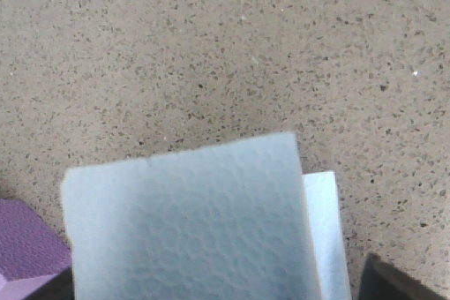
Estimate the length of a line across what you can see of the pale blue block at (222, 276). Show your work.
Real span ≈ 5.6 cm
Edge pixels: (75, 295), (315, 265)
Span in pixels = √((315 − 75)² + (295 − 265)²) = 242 px
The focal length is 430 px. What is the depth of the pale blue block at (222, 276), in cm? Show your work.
Depth = focal length × real span ÷ span in pixels = 430 × 5.6 ÷ 242 = 10.0 cm
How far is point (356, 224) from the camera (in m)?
0.208
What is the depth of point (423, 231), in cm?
20.0
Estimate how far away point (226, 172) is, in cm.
9.9
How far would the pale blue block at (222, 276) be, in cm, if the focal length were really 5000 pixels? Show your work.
Depth = focal length × real span ÷ span in pixels = 5000 × 5.6 ÷ 242 = 115.7 cm
